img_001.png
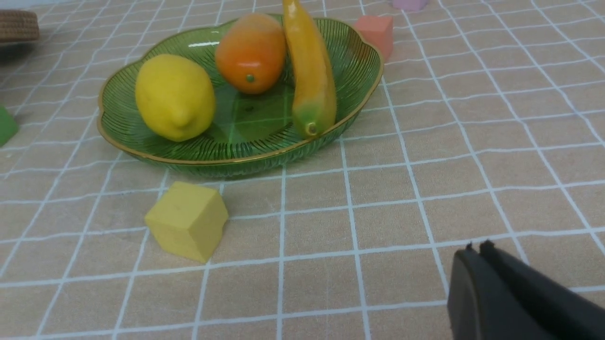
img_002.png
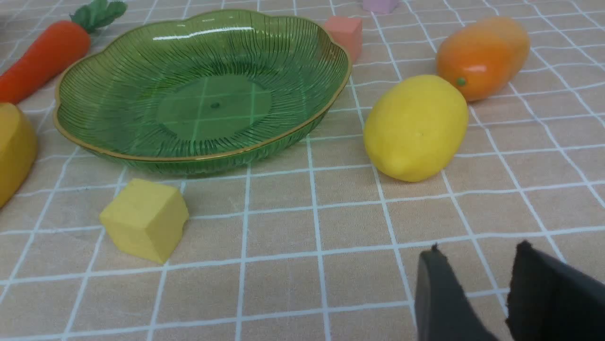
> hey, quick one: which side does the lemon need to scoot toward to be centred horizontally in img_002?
left
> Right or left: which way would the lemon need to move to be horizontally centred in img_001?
right
